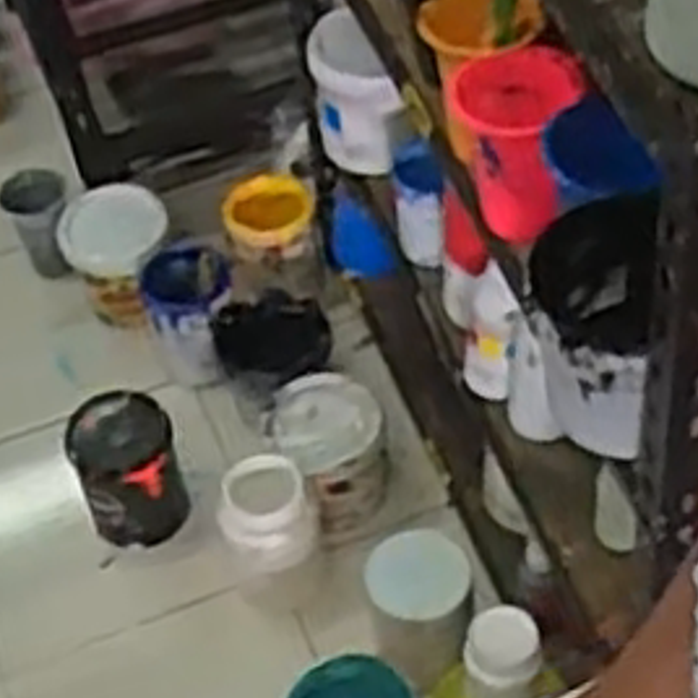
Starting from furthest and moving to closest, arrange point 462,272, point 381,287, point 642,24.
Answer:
point 381,287 > point 462,272 > point 642,24

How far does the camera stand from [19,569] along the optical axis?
1.66m

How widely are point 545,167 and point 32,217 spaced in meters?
0.98

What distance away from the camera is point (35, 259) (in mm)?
1876

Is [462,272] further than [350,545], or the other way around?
[350,545]

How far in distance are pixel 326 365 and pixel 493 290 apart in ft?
1.35

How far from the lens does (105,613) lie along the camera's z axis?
1.60 m

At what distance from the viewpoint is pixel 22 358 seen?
6.082ft

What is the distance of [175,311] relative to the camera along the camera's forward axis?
1.74 m

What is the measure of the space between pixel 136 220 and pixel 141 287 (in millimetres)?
100

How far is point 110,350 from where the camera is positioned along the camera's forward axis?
5.893ft

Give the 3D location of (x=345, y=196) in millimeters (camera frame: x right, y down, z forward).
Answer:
(-4, -167, 1734)

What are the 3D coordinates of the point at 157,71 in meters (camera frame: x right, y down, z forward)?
(-0.256, -0.371, 2.124)

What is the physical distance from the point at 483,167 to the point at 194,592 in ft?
2.35

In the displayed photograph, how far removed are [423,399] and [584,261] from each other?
2.172 ft

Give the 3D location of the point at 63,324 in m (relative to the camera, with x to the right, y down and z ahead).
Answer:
(-0.326, -0.028, 1.817)

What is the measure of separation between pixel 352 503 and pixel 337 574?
9.6 cm

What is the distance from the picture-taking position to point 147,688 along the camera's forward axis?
5.040 feet

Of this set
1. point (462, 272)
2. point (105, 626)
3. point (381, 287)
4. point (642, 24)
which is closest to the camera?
point (642, 24)

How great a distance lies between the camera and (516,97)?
1034 mm

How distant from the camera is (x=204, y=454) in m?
1.73

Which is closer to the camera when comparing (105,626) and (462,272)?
(462,272)

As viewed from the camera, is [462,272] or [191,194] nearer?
[462,272]
